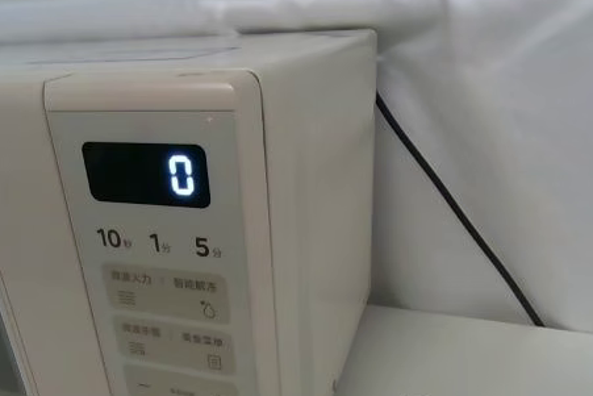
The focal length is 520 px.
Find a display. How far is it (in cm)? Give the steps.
Position in the image: (161, 174)
Endpoints: (144, 202), (147, 143)
Size in the image = √((147 − 144)² + (202 − 143)²) = 59 px
Physical size ≈ 2.3 cm
Distance from the camera = focal length × physical size ÷ size in the image = 520 × 2.3 ÷ 59 = 20.3 cm
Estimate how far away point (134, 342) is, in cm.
23.3
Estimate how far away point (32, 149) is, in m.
0.21
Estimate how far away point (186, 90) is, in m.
0.17
